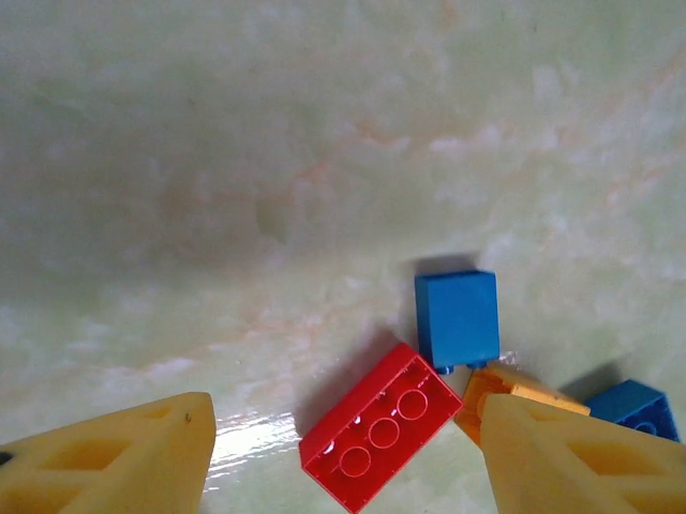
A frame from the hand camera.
Query: Which horizontal direction must the yellow-orange lego at pixel (498,379) itself travel to be centred in the picture?
Result: left
Query: Is the blue brick at pixel (456,302) narrow enough to fit in a gripper that opens to 0.02 m? (yes/no)
Result: No
